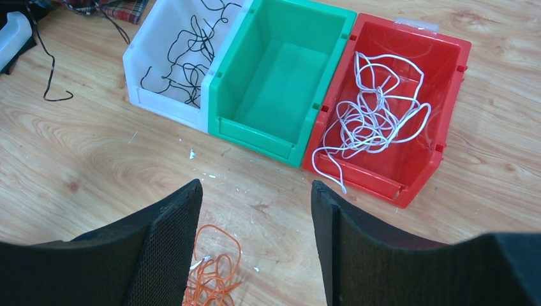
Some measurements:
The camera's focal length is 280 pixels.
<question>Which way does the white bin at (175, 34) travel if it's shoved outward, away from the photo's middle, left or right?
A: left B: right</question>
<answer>A</answer>
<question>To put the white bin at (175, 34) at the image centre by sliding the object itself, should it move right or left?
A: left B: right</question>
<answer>B</answer>
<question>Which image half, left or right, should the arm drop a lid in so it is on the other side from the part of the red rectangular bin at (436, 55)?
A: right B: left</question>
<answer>B</answer>
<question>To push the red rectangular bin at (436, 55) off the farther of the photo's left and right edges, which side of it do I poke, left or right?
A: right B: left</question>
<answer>A</answer>
